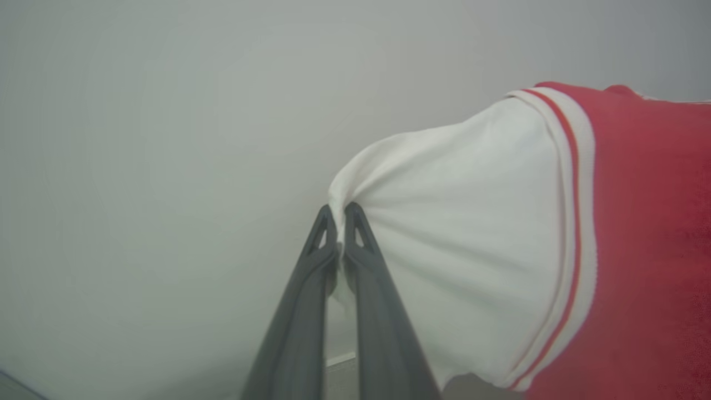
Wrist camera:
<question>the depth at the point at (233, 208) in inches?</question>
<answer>15.4</answer>
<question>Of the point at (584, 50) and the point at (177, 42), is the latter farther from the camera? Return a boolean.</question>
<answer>False</answer>
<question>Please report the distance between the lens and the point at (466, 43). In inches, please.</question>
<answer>13.4</answer>
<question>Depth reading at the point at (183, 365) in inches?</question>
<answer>20.4</answer>
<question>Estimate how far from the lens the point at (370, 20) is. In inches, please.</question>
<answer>12.3</answer>
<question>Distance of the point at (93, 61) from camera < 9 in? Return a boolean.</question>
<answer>False</answer>
